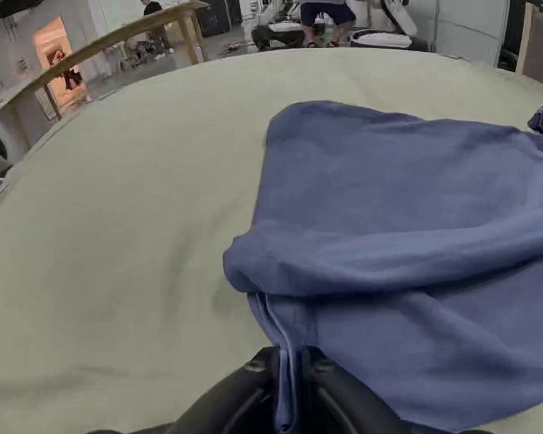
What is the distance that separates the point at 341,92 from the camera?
0.360m

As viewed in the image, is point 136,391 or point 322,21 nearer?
point 136,391

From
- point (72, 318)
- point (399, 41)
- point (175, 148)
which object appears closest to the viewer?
point (72, 318)

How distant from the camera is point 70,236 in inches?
8.56

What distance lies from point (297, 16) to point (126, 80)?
3.350m

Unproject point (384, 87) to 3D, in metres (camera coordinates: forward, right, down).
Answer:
(0.373, 0.189, -0.228)

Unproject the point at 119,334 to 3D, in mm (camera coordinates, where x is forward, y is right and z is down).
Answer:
(139, -104, 77)

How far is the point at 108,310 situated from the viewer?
15.3 centimetres

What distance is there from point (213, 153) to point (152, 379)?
8.85 inches

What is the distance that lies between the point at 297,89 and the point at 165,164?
0.816ft

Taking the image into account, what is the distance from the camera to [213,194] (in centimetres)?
21.9

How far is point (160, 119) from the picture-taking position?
39.3 centimetres

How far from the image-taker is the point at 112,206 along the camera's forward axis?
238mm

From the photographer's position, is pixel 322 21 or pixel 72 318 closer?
pixel 72 318

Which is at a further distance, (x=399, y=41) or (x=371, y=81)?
(x=399, y=41)

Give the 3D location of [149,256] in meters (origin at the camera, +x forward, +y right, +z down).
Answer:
(0.181, -0.095, 0.029)

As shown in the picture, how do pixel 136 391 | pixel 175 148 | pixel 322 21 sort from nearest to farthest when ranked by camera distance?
pixel 136 391 < pixel 175 148 < pixel 322 21

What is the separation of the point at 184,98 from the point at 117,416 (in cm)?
50.3

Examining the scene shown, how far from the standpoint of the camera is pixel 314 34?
2429mm

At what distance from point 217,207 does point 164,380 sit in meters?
0.136

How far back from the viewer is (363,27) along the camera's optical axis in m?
3.429

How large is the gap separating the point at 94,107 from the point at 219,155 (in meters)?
0.734

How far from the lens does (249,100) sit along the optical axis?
0.376 m
